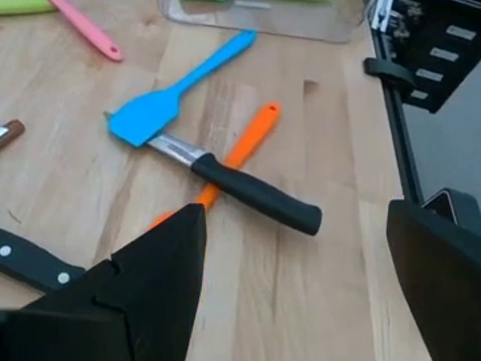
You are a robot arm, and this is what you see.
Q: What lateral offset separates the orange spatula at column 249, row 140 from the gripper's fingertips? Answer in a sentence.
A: The lateral move that lines the hand up with the orange spatula at column 249, row 140 is 1.5 cm left.
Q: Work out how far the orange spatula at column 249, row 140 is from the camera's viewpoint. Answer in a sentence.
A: In camera coordinates, the orange spatula at column 249, row 140 has a depth of 35.5 cm.
